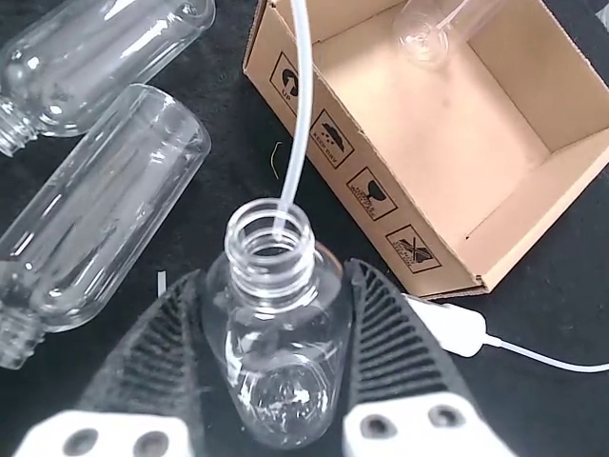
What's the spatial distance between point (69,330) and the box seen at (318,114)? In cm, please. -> 13.8 centimeters
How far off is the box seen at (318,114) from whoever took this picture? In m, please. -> The camera is 0.197 meters from the box seen at (318,114).
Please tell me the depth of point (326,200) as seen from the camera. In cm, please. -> Around 22.5 centimeters.
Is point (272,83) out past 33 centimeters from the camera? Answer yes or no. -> no
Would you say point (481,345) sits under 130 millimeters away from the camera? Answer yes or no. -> no
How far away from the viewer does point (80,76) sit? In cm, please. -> It's 17.9 centimeters away.
